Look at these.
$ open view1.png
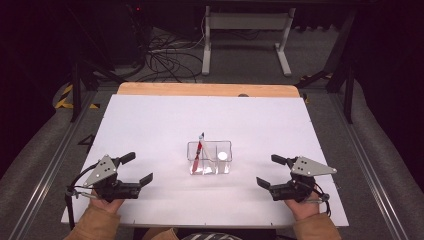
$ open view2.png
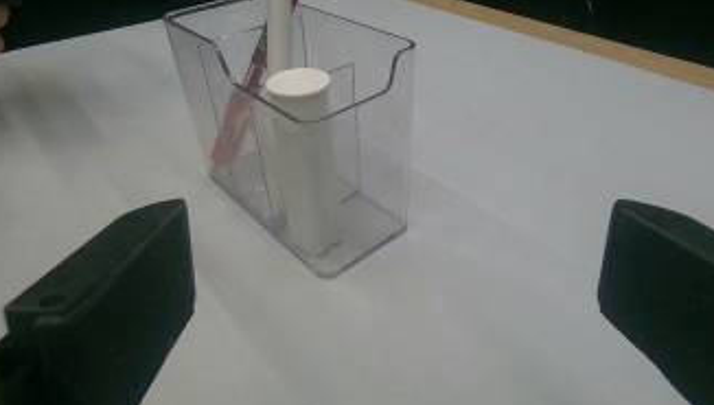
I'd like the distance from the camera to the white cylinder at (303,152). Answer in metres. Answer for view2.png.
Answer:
0.184 metres
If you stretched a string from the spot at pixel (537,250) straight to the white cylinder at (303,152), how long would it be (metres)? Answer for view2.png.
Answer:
0.134 metres
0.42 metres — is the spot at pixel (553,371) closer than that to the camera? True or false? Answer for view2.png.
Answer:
true
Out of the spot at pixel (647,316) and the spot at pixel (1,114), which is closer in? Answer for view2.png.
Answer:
the spot at pixel (647,316)
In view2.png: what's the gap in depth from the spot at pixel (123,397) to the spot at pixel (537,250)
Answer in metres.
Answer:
0.175 metres
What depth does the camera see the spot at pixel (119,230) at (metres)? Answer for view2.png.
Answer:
0.077 metres
